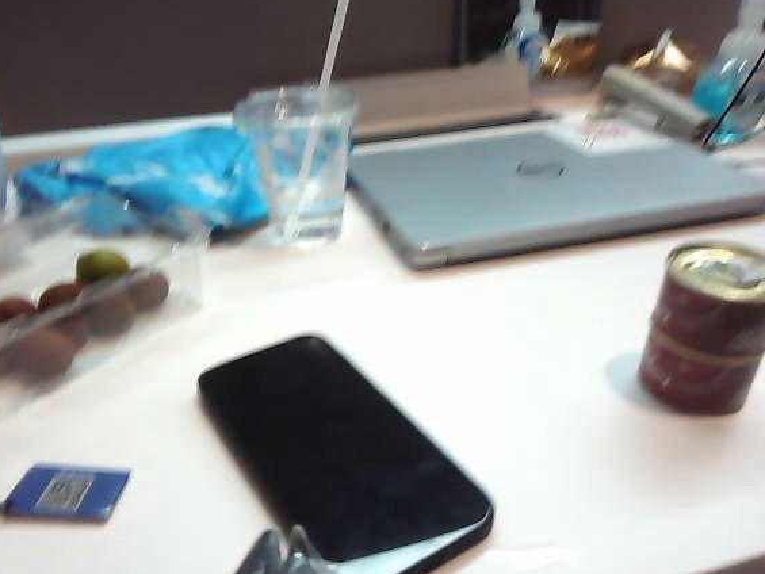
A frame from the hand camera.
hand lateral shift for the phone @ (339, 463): 6 millimeters to the right.
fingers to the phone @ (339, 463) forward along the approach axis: 149 millimeters.
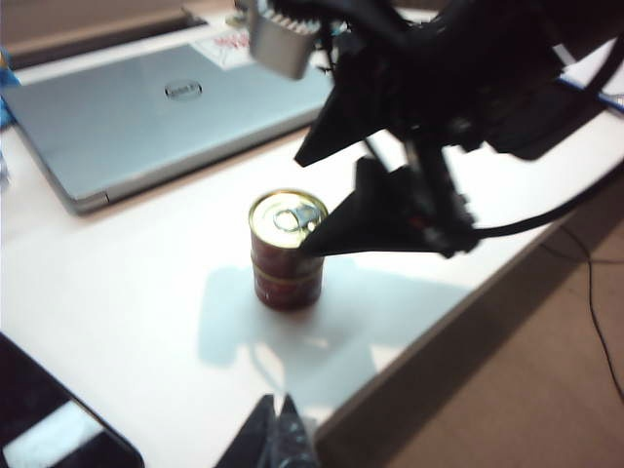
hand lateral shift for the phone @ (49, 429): 146 millimeters to the left.
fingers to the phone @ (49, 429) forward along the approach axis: 101 millimeters.
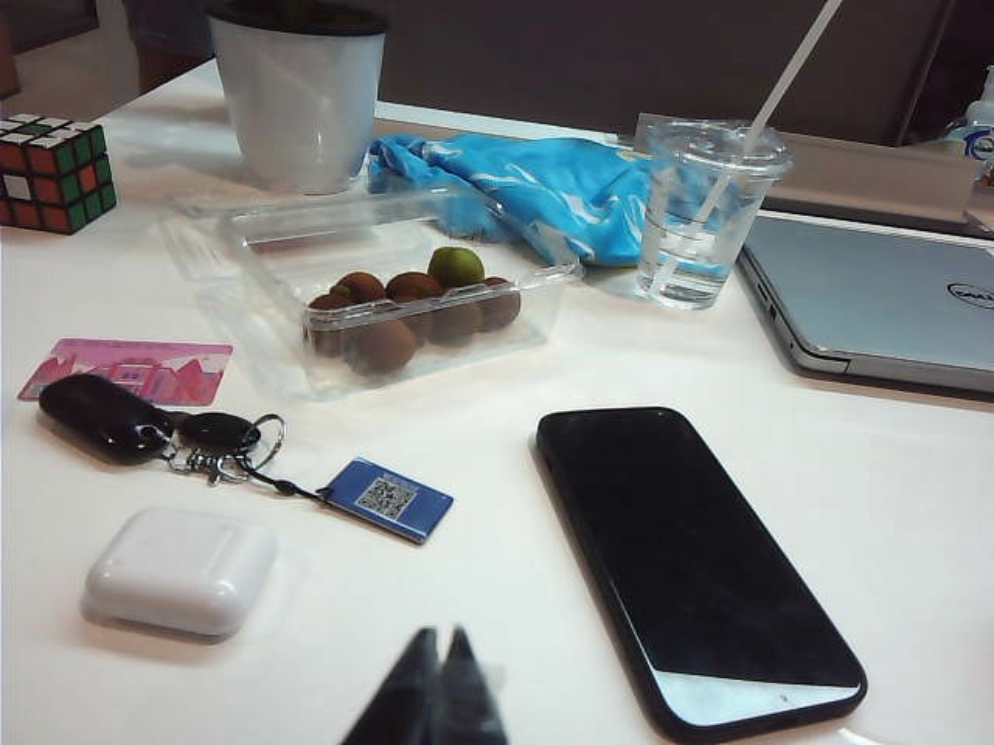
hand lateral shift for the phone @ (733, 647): 88 millimeters to the right.
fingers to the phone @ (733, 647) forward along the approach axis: 110 millimeters.
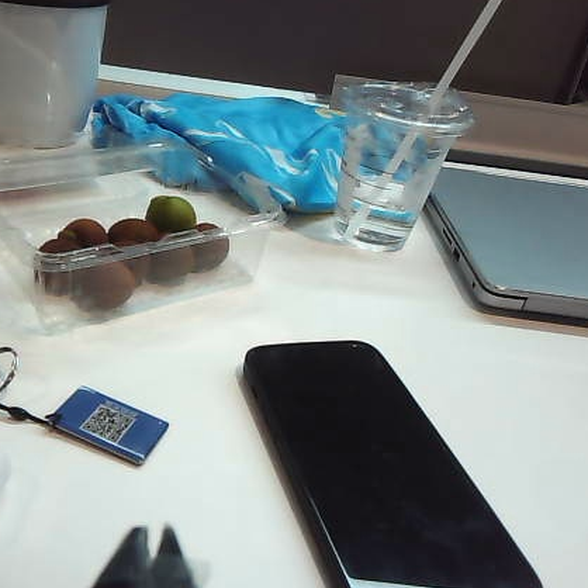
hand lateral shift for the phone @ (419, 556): 89 millimeters to the right.
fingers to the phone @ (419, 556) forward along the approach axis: 109 millimeters.
